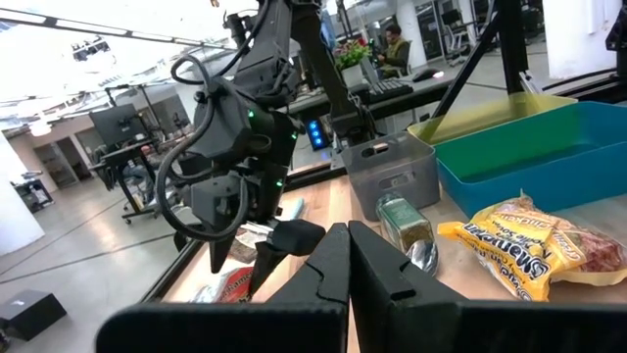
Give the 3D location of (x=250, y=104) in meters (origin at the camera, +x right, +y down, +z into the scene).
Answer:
(-0.063, -0.071, 0.301)

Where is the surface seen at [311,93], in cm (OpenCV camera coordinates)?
(-2.2, -36.5, 134.9)

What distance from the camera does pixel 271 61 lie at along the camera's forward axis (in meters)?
0.358

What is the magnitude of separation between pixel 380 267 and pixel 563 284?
0.303m

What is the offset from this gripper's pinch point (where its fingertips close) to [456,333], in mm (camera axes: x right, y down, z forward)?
(7, -1, -72)

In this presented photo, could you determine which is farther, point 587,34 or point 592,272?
point 587,34

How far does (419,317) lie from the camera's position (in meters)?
0.048

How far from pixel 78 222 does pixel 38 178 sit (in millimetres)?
989

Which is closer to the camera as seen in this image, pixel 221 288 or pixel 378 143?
pixel 221 288

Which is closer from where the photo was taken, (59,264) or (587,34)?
(587,34)

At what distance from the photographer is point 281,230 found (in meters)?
0.334

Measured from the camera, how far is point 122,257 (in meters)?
3.241

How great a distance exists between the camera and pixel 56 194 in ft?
17.618

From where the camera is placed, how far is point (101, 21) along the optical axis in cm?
412.2

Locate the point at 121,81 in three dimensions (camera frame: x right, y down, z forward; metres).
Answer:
(-2.940, -1.477, 4.756)

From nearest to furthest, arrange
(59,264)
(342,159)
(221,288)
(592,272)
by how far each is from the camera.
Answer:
1. (592,272)
2. (221,288)
3. (342,159)
4. (59,264)

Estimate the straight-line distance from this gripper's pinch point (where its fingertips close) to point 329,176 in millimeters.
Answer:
659

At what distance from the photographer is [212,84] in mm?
294

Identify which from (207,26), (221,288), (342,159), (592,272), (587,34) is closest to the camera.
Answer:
(592,272)

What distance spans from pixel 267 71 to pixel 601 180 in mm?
396

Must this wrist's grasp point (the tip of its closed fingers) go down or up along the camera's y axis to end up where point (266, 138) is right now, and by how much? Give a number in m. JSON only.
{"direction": "up", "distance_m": 0.061}

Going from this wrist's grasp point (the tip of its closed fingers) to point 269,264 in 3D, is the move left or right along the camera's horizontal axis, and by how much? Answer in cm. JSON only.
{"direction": "left", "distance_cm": 6.3}

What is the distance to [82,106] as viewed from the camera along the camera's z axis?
4.808 m

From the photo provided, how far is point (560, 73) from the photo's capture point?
11.812 ft

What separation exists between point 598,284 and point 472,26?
17.030ft

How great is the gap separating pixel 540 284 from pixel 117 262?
12.147 feet

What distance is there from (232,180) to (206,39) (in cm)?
515.5
